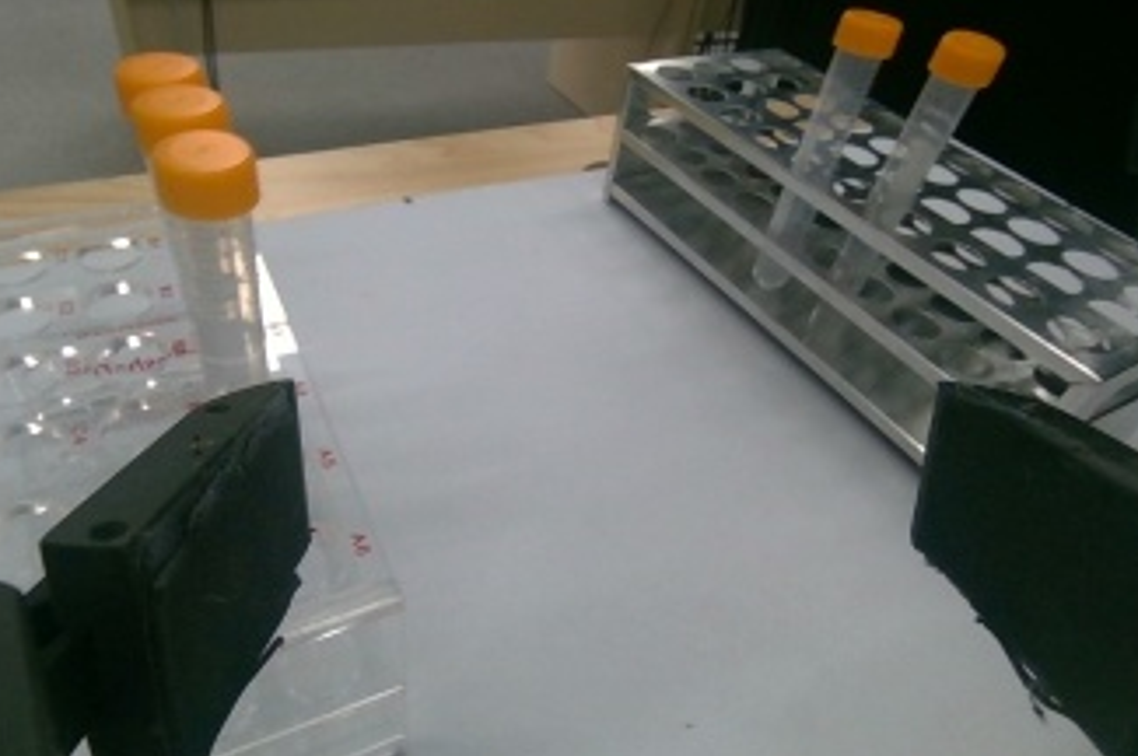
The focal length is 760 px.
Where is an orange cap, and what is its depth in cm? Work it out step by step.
Pixel: (204, 166)
Edges: (152, 175), (257, 175)
Size in pixels = 257 - 152 = 105 px
Actual size: about 2.1 cm
Distance = focal length * actual size / size in pixels = 760 * 2.1 / 105 = 15.2 cm
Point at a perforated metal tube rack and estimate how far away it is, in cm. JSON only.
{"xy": [1013, 299], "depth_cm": 24.6}
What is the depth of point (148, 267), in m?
0.211
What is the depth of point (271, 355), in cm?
19.4
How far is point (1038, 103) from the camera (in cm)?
102.3
